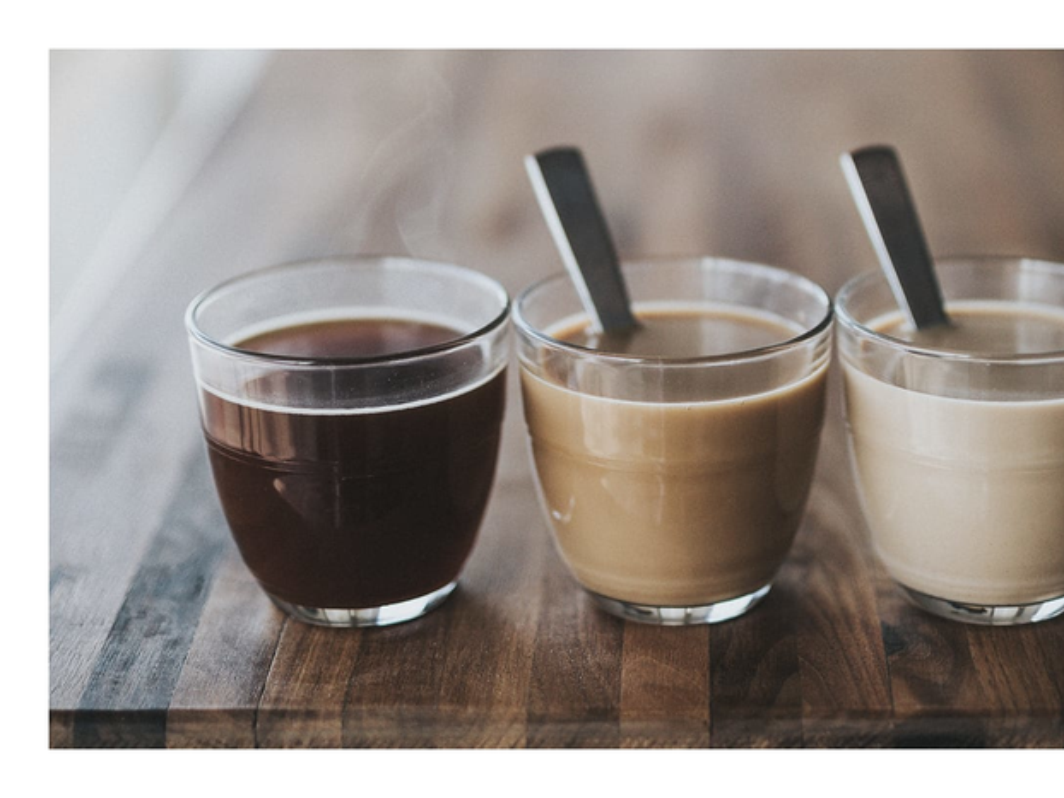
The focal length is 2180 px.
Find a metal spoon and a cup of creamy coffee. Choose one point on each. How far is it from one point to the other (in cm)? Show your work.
Metal spoon: pixel (582, 236), depth ≈ 58.3 cm
Cup of creamy coffee: pixel (998, 431), depth ≈ 54.4 cm
Difference in the image plane ≈ 11.8 cm
Depth difference = 58.3 − 54.4 = 3.9 cm
Distance = √(difference in the image plane² + depth difference²) = √(11.8² + 3.9²) = 12.4 cm
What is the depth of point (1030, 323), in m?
0.593
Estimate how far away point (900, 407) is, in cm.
55.2
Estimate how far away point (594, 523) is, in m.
0.566
